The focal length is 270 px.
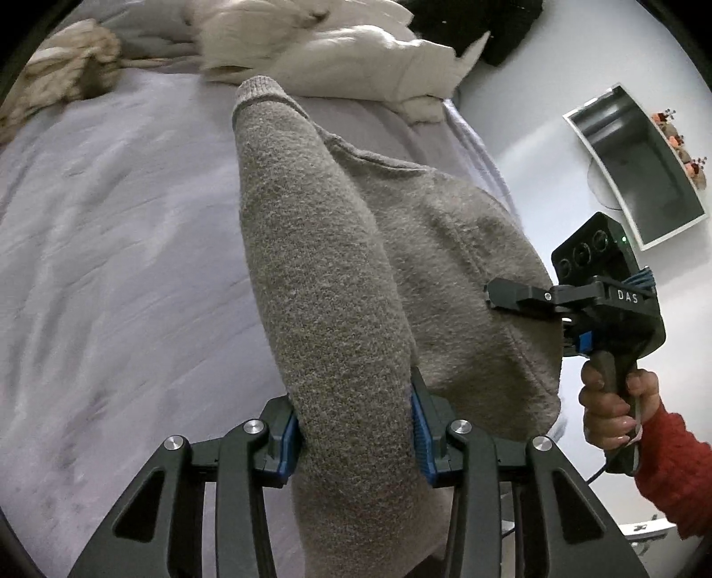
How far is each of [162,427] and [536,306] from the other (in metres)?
0.266

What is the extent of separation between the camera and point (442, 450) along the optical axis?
0.071 metres

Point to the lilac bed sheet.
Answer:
(111, 266)

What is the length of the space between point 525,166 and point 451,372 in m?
1.453

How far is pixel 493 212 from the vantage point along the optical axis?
7.03 inches

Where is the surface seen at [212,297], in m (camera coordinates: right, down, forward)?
(-0.115, -0.003, 0.195)

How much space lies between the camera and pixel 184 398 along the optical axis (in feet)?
0.526

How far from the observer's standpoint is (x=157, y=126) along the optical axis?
8.30 inches

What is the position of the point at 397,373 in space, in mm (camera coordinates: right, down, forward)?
(15, 26, 95)

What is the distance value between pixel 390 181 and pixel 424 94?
43.2 centimetres

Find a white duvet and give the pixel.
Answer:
[356, 58]

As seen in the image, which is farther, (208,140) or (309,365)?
(208,140)

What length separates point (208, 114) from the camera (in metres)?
0.251

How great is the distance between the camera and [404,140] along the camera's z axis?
1.422ft

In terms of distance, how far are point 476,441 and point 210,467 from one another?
0.265ft

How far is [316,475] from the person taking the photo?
82 mm

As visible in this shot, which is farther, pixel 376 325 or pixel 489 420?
pixel 489 420

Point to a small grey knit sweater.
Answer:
(427, 249)

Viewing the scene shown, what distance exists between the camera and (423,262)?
16.8 centimetres

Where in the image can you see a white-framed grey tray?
(641,164)

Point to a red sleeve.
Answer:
[673, 472]

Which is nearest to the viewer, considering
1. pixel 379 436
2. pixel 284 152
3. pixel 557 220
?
pixel 379 436
